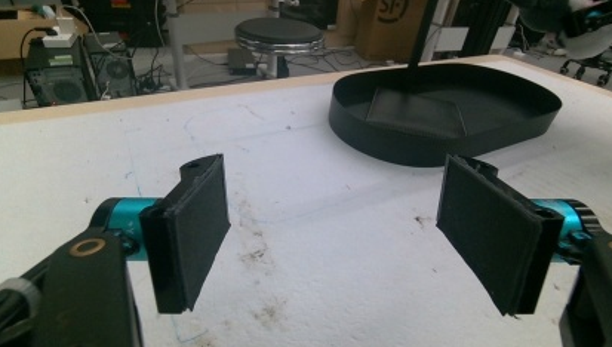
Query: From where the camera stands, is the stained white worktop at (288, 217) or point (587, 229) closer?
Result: point (587, 229)
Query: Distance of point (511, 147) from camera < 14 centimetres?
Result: No.
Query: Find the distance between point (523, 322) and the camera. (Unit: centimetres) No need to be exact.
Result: 18
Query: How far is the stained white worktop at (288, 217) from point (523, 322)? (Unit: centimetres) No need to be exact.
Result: 15
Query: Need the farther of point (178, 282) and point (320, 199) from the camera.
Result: point (320, 199)
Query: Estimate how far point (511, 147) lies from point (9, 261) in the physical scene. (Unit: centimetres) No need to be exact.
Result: 42
